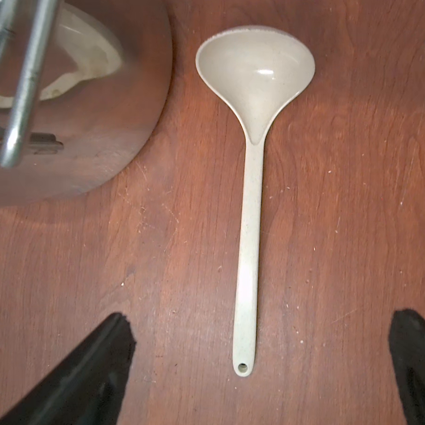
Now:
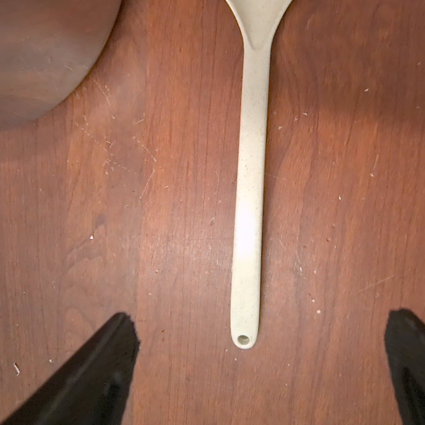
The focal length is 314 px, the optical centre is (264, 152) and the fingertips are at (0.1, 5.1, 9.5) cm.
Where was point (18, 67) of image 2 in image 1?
[80, 154]
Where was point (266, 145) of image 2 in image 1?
[261, 209]
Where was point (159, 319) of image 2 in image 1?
[173, 354]
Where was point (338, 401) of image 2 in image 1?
[320, 421]
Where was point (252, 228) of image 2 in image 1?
[250, 272]
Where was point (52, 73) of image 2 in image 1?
[106, 158]
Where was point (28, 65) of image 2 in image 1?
[88, 153]
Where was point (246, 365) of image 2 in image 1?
[244, 392]
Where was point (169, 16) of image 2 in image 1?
[193, 120]
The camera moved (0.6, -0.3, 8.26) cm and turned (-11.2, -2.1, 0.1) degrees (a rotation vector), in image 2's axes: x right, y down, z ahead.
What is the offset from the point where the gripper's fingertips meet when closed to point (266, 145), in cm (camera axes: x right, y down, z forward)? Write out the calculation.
Same point in image 1: (261, 209)
Lens distortion: small
With the camera's turn undone = (261, 209) rotated by (11.2, 2.1, -0.1) degrees = (273, 147)
Shift in x = 273 − 266 = 7 px, too small to triangulate
Depth ≈ 20.1 cm
Right of the camera = (x − centre x) × depth / focal length = (266 − 264) × 20.1 / 314 = 0.1 cm
Down from the camera = (y − centre y) × depth / focal length = (145 − 152) × 20.1 / 314 = -0.4 cm
Offset = (right, down, depth) − fingertips = (0.1, -0.4, 20.1) − (0.1, 5.1, 9.5) = (0.0, -5.5, 10.6) cm
Would closing now pinch that exact spot? no
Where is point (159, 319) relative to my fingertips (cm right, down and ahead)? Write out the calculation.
Same point in image 1: (173, 354)
Lens distortion: small, but non-square pixels can throw off triangulation
Depth ≈ 23.1 cm
Right of the camera ≈ -7.7 cm
Down from the camera ≈ 11.5 cm
Offset = (right, down, depth) − fingertips = (-7.7, 11.5, 23.1) − (0.1, 5.1, 9.5) = (-7.8, 6.4, 13.6) cm
Would closing now pinch that exact spot? no
